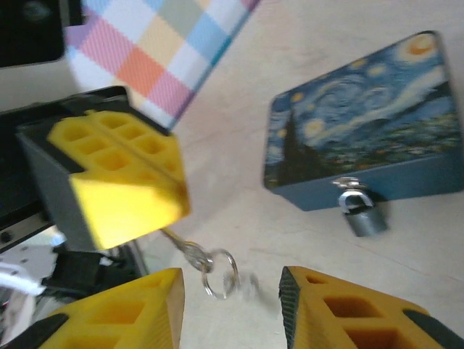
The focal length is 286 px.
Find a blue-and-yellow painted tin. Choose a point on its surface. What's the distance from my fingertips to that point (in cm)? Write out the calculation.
Where the fingertips would meet: at (233, 283), depth ≈ 9.3 cm
Blue-and-yellow painted tin: at (362, 127), depth ≈ 25.0 cm
Forward = object depth - fingertip depth = 25.0 - 9.3 = 15.7 cm
Right of the fingertips ≈ 11.7 cm
Down from the fingertips ≈ -7.7 cm
Distance = sqrt(forward^2 + right^2 + down^2) = sqrt(15.7^2 + 11.7^2 + (-7.7)^2) = 21.0 cm
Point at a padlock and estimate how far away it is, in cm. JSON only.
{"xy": [360, 212], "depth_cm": 26.6}
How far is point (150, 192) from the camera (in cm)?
10.2
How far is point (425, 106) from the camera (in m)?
0.220
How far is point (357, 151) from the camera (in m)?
0.244
